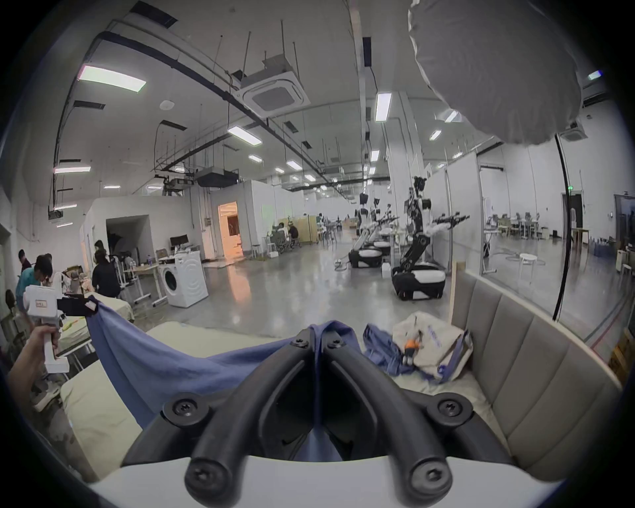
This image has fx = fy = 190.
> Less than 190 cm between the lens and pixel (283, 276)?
No
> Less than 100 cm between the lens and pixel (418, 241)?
No
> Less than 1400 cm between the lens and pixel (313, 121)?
Yes
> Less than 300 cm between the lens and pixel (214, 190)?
No
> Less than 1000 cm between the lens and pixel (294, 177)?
Yes
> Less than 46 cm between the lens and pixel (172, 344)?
No
